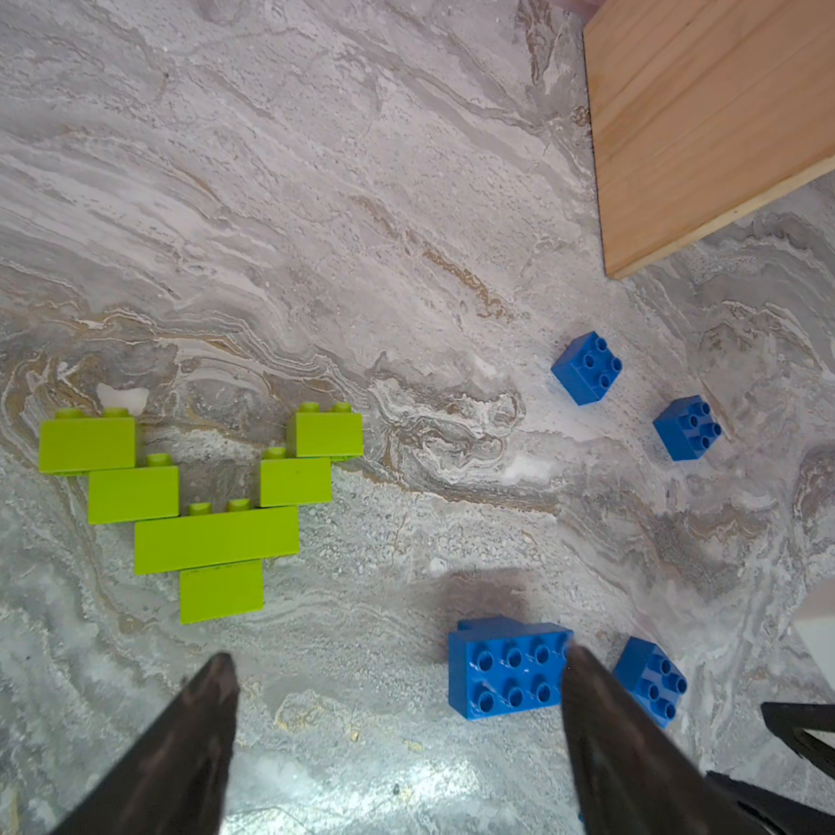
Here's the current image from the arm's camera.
<question>What would you say the width of the small blue lego brick at 585,367 is (millimetres)? Return JSON.</question>
<answer>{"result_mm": 37}</answer>
<question>The small blue lego brick at 585,367 and the wide blue studded brick at 509,658: which is further from the camera? Return JSON.</question>
<answer>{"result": "small blue lego brick"}</answer>
